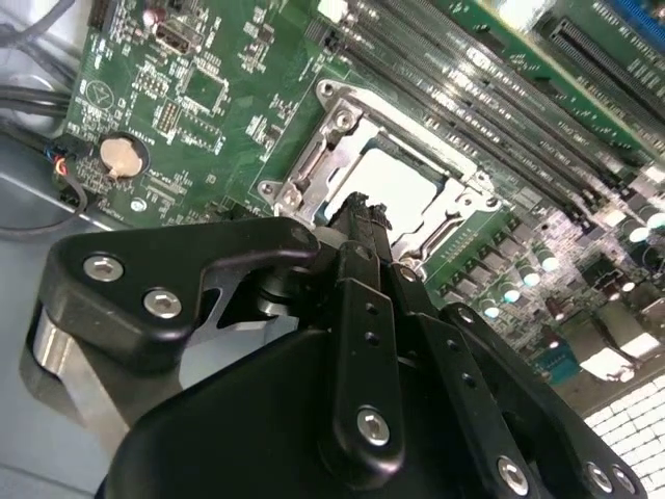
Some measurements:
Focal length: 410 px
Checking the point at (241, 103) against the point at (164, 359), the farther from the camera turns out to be the point at (241, 103).
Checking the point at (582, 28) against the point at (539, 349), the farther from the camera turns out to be the point at (539, 349).
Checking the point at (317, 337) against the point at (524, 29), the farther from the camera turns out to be the point at (524, 29).
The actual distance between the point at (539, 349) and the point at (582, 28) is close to 7.0 inches.
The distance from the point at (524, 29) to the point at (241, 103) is 4.7 inches.
